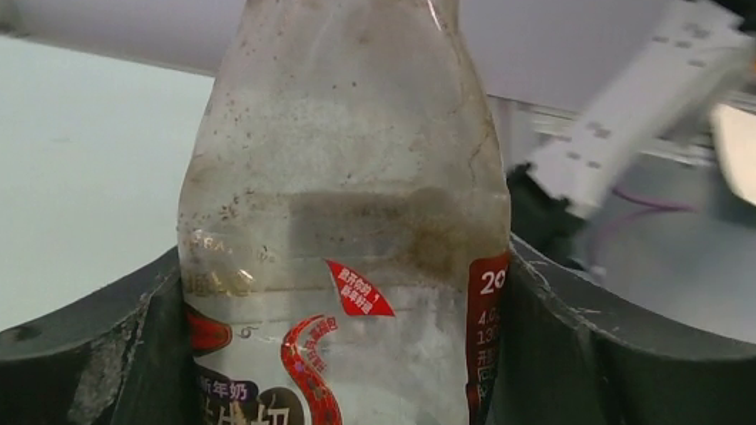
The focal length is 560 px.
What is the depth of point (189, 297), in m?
0.101
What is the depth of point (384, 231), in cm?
9.9
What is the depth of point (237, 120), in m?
0.103
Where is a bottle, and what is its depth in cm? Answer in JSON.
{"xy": [344, 221], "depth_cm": 9.8}
